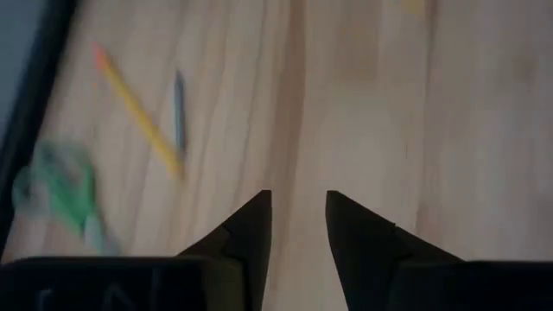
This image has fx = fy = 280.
Would a small leftward step of the gripper, as seen by the wrist camera, shrink its side-to-side gap to the scissors?
Answer: yes
Which direction, right or left, would you tug the scissors to get it farther from the middle of the image?
Answer: left
